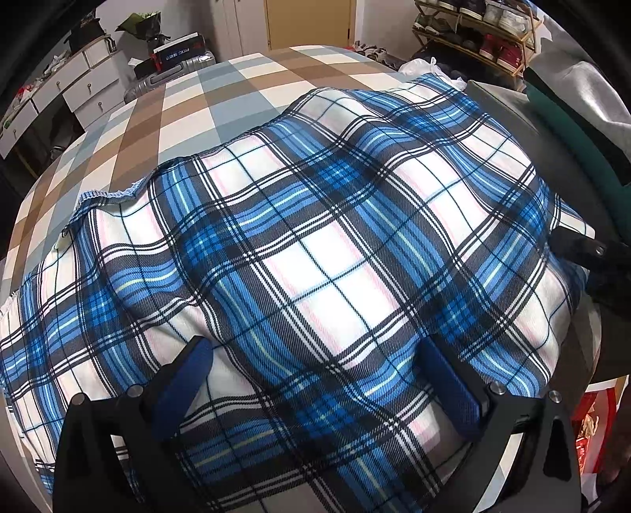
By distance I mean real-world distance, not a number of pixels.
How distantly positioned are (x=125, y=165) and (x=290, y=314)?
0.240 metres

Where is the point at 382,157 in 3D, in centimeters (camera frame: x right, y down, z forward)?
(3.4, -6.0, 11.6)

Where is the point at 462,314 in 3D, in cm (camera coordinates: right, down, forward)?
(6.8, 2.2, 9.9)

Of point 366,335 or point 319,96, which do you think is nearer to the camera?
point 366,335

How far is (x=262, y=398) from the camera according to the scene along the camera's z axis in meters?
0.089

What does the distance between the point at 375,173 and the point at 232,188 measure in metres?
0.076

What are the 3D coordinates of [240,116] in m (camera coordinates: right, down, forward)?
(-0.078, -0.151, 0.197)

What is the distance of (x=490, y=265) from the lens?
102mm

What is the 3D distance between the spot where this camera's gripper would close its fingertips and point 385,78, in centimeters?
33.5

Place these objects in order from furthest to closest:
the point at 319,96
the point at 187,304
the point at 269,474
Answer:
the point at 319,96, the point at 187,304, the point at 269,474

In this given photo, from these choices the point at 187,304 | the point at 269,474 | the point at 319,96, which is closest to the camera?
the point at 269,474

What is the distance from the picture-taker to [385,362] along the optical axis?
91mm

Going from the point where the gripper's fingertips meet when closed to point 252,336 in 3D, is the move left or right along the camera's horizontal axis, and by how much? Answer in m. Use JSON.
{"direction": "left", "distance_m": 0.026}

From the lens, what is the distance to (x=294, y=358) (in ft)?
0.290

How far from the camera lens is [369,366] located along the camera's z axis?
89 millimetres

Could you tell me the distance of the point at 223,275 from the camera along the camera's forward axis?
0.097 m

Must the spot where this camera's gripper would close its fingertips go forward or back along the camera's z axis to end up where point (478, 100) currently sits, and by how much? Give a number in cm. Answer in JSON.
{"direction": "forward", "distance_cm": 6.2}

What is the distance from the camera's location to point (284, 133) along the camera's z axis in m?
0.141

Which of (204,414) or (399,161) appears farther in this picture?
(399,161)

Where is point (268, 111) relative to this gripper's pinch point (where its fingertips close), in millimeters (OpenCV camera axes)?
(-49, -189, 68)

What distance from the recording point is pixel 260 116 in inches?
7.70

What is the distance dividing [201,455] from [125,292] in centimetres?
8.1

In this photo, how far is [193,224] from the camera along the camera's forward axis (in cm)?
10.9

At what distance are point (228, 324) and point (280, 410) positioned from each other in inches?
1.65

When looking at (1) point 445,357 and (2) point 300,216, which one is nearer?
(1) point 445,357

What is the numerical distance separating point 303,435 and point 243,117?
0.252 meters

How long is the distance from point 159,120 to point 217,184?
0.218 metres
